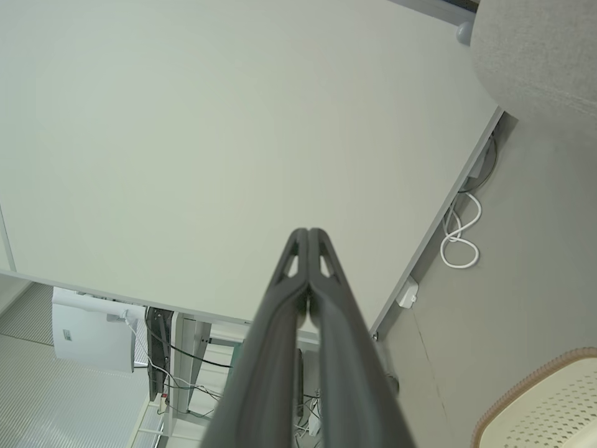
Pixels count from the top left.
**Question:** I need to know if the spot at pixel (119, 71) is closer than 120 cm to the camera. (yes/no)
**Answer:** yes

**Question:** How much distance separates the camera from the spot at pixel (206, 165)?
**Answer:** 75 cm

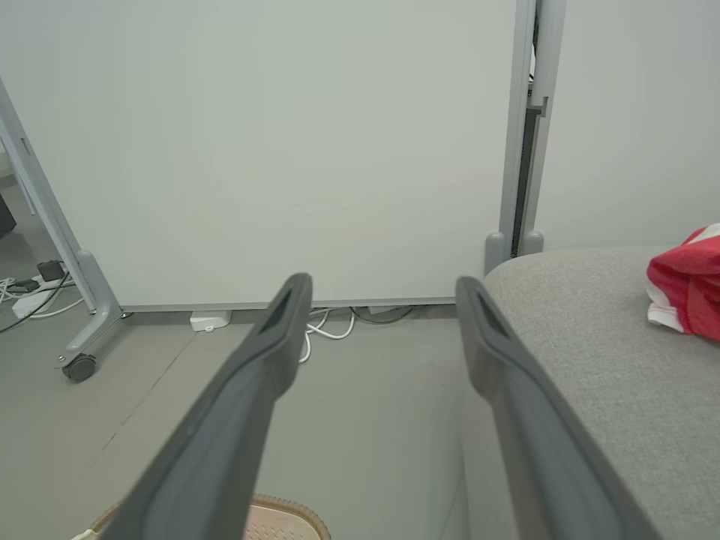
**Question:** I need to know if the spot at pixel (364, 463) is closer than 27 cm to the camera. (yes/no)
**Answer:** no

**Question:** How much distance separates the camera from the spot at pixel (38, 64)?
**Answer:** 69 cm

